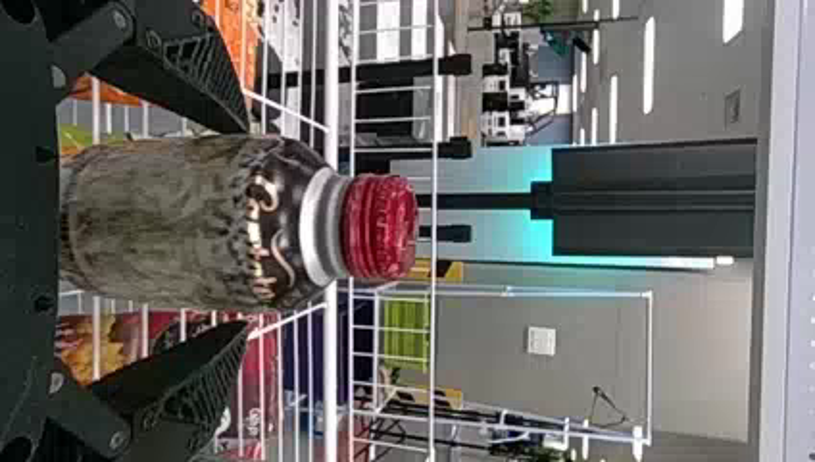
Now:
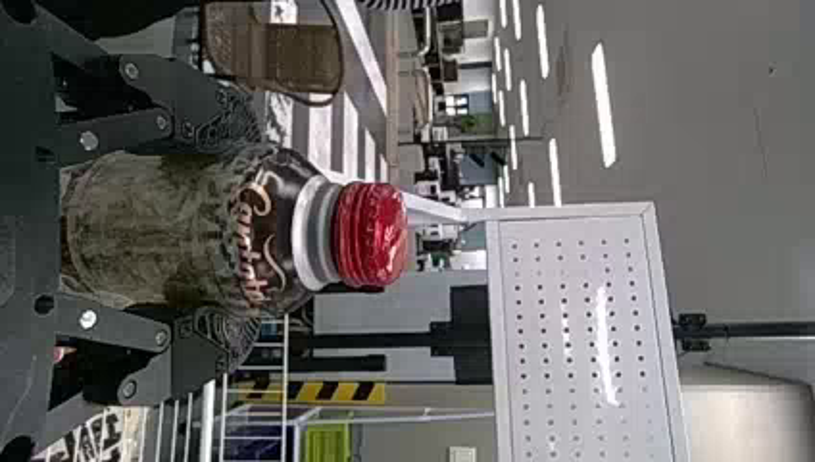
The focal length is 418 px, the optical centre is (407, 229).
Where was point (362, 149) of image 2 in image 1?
[430, 32]
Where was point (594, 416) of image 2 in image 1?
out of view
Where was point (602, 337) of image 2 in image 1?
out of view
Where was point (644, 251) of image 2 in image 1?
out of view
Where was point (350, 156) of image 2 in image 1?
[418, 39]
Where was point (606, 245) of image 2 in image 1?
out of view
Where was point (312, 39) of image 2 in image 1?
out of view
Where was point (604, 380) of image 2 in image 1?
out of view
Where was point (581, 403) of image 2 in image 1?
out of view
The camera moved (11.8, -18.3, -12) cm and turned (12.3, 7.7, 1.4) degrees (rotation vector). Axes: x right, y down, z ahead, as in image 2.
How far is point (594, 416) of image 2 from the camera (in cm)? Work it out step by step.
Same point in image 1: out of view, so can't triangulate
Estimated depth ≈ 44.3 cm
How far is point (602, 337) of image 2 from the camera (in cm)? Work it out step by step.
Same point in image 1: out of view, so can't triangulate
Estimated depth ≈ 45.4 cm
